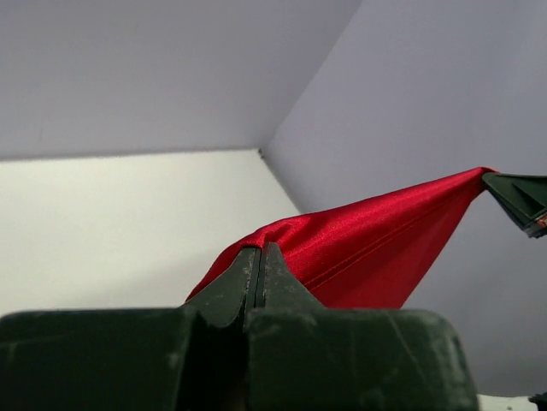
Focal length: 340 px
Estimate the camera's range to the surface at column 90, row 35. About 565 mm.
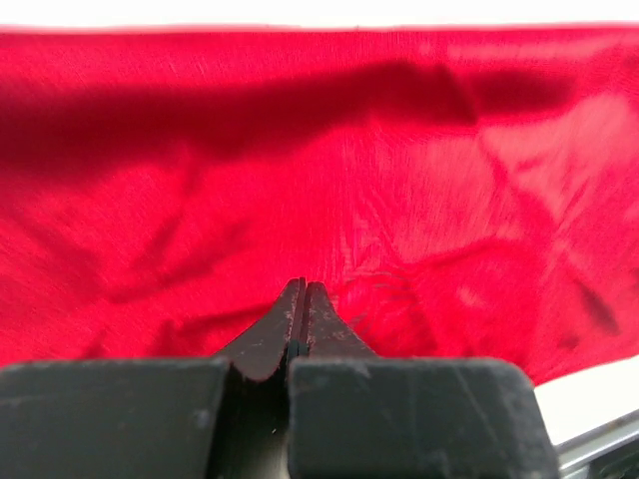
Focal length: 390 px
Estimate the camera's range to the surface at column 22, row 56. About 129 mm.
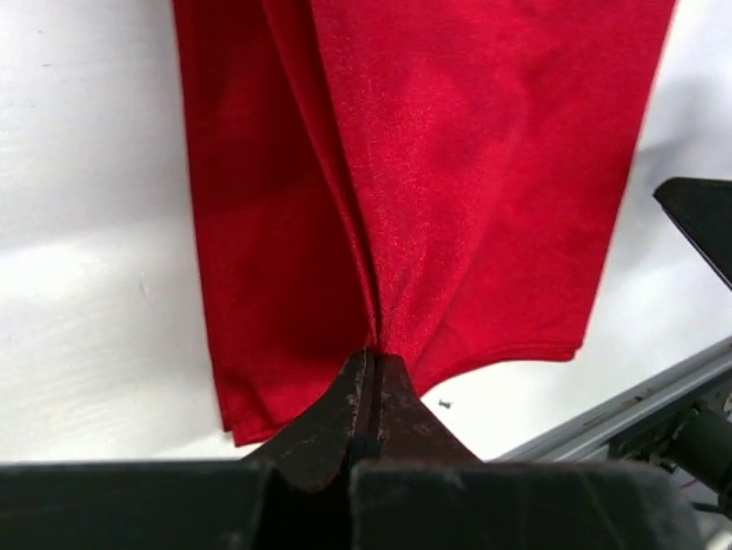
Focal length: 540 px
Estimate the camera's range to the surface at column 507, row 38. About 226 mm.
